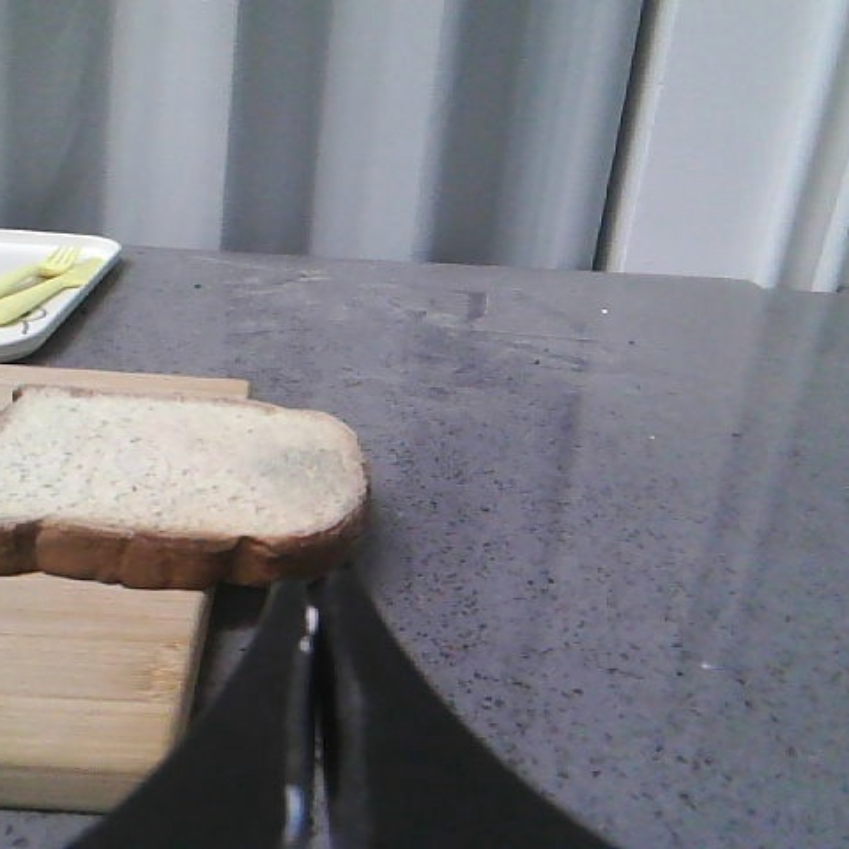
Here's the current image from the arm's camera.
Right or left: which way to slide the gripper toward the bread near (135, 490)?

My answer: left.

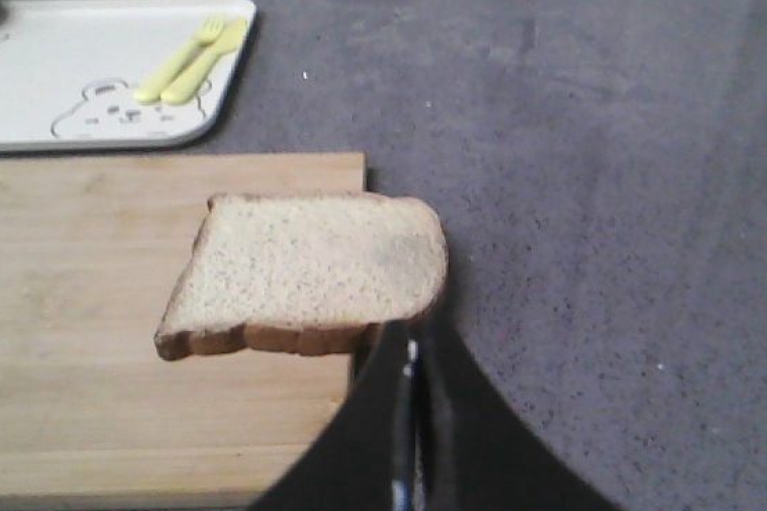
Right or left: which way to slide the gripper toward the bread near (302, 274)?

My answer: left.

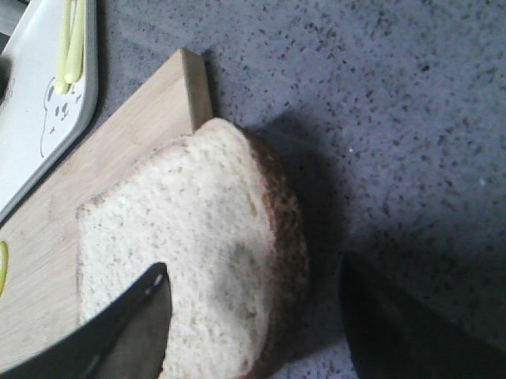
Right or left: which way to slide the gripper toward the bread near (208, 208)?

My answer: left.

